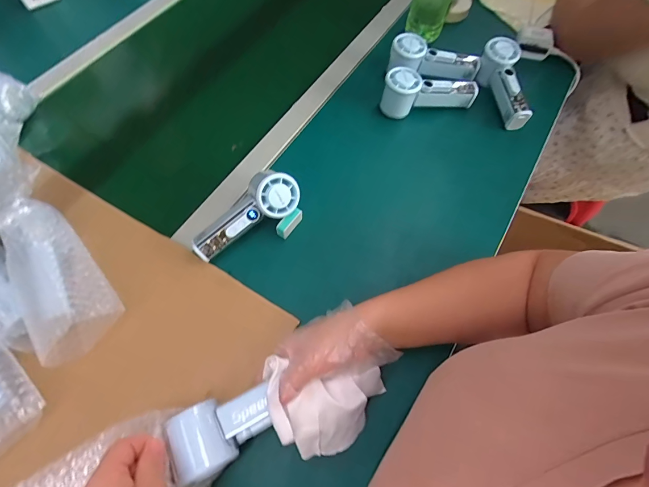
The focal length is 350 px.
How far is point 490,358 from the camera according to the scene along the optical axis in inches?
11.38

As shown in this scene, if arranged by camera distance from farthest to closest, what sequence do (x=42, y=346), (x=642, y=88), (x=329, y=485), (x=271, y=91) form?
1. (x=271, y=91)
2. (x=642, y=88)
3. (x=329, y=485)
4. (x=42, y=346)

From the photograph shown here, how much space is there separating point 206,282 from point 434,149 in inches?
16.93

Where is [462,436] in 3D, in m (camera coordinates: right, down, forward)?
(0.098, 0.137, 0.249)

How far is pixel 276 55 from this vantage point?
1.172m

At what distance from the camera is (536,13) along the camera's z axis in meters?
0.728

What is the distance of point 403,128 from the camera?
1.941 ft

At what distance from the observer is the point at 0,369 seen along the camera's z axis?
1.187 ft

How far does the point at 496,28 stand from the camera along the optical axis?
2.406 feet

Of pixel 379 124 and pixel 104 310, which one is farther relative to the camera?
pixel 379 124

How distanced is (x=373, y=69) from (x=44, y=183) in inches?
22.25

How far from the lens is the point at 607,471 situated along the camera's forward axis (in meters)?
0.183

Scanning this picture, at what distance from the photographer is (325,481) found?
0.423 metres

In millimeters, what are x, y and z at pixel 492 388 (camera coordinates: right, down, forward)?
(124, 107, 260)

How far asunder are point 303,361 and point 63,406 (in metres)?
0.285

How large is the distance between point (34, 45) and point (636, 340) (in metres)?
1.157

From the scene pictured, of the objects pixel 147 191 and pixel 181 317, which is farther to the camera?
pixel 147 191

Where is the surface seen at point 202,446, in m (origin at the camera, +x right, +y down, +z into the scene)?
(-0.109, 0.180, 0.312)

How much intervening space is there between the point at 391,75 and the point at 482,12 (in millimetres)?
361

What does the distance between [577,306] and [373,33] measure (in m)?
0.773

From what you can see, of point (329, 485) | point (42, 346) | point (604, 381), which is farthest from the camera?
point (329, 485)

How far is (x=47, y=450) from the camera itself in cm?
37.0
